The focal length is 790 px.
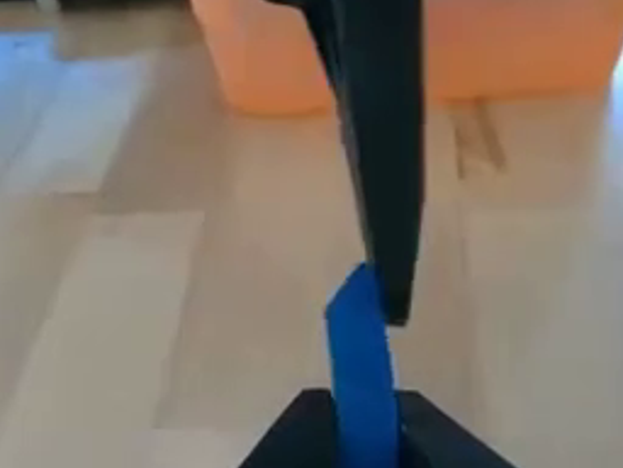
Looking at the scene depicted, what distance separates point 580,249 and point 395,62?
0.18 meters

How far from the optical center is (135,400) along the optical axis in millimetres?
238

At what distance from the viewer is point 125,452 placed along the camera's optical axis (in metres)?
0.22

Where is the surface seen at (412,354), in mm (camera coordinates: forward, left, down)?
(243, -31, 38)

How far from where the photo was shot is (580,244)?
0.27 meters

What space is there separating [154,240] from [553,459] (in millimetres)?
163

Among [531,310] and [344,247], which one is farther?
[344,247]

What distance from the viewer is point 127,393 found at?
0.790 feet

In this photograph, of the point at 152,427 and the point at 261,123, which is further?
the point at 261,123

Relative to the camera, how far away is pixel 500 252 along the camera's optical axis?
10.82 inches

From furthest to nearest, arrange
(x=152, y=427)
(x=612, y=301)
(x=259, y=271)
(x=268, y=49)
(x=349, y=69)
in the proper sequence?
(x=268, y=49) > (x=259, y=271) > (x=612, y=301) > (x=152, y=427) > (x=349, y=69)

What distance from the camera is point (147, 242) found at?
0.30 m

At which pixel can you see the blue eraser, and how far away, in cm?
(361, 418), 9.2 cm

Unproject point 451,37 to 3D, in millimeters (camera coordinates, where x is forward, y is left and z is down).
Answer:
(327, -56, -79)

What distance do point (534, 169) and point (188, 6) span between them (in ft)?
0.78

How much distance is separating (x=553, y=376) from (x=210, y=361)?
10.5 centimetres

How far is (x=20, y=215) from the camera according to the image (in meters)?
0.32

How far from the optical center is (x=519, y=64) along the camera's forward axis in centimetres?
33.6
